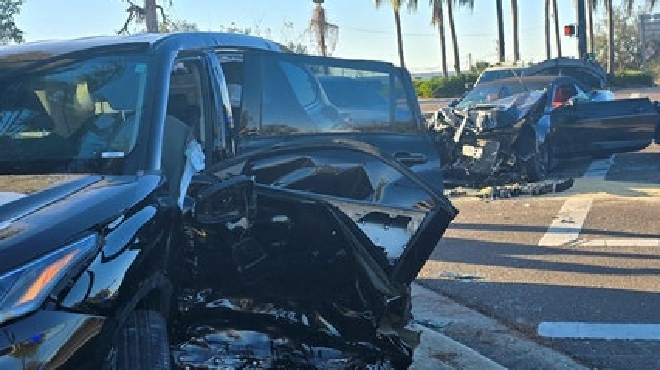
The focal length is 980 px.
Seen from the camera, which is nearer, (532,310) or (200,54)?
(200,54)

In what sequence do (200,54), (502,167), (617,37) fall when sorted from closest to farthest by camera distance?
1. (200,54)
2. (502,167)
3. (617,37)

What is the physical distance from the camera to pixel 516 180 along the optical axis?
12800mm

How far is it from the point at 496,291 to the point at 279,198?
11.1ft

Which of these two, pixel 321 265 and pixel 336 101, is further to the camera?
pixel 336 101

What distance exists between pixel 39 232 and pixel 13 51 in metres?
2.17

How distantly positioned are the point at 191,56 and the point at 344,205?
1.24m

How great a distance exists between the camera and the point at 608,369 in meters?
5.30

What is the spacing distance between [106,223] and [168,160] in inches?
38.7

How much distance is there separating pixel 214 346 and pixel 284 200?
77 cm

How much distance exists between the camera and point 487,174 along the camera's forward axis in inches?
504

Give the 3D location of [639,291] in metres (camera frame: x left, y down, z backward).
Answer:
(-2.29, 0.79, -7.01)

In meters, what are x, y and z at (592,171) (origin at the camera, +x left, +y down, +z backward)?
(-3.90, -0.23, -14.24)

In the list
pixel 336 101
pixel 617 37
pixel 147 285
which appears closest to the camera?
pixel 147 285

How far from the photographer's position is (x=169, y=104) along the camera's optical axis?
488cm

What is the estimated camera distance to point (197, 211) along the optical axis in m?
4.30

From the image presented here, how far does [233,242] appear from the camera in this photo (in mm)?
4489

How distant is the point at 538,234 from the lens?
963 cm

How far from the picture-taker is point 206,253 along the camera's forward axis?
4552mm

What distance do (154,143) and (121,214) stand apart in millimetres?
702

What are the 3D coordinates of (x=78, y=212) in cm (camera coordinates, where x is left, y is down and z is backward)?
(80, 10, -330)

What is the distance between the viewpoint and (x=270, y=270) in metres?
4.56

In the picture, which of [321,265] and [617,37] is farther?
[617,37]
